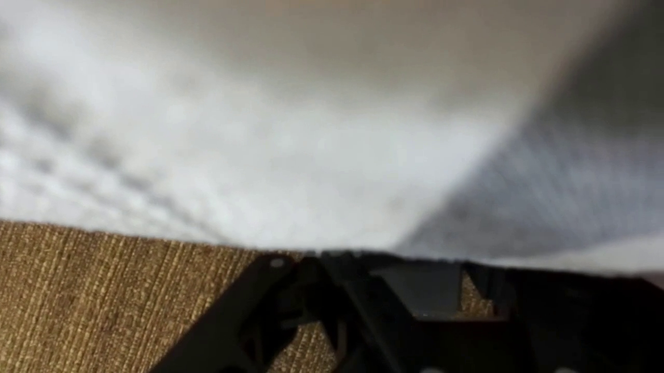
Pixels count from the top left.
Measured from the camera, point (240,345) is eight centimetres away.
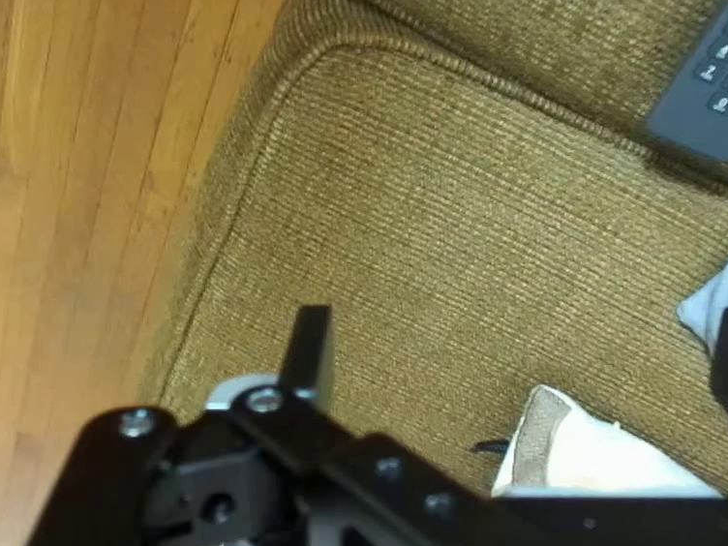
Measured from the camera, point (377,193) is thirty-five centimetres away.
